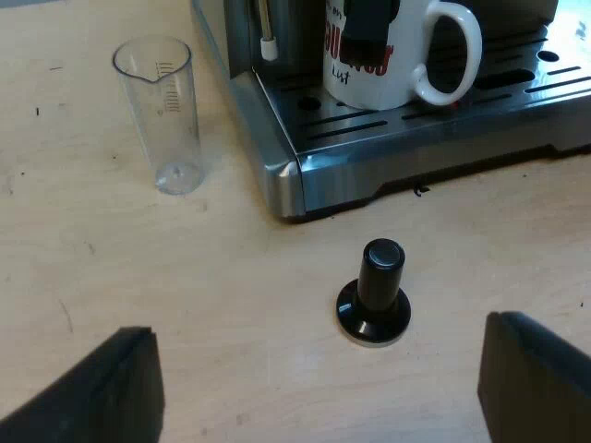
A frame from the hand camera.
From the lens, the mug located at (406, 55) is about 40.0 centimetres away.
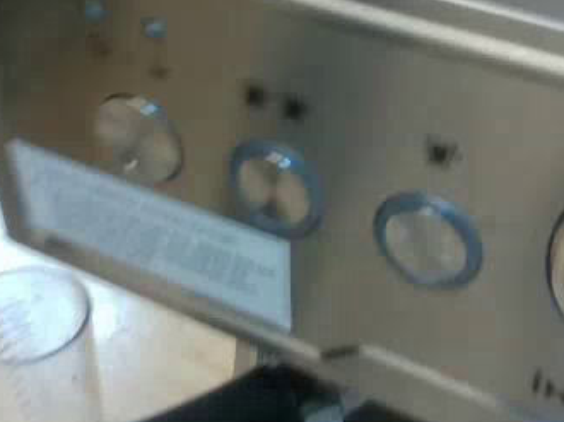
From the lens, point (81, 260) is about 24.4 centimetres away.
